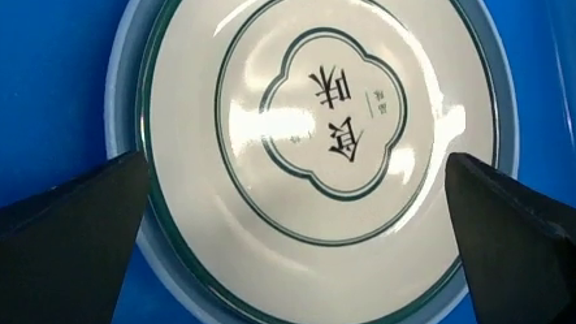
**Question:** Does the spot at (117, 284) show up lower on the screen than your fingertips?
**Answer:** yes

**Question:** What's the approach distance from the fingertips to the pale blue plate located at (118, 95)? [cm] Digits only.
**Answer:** 3.3

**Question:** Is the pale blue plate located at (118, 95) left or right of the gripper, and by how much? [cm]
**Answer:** left: 6.5

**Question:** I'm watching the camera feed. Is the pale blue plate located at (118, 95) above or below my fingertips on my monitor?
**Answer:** above

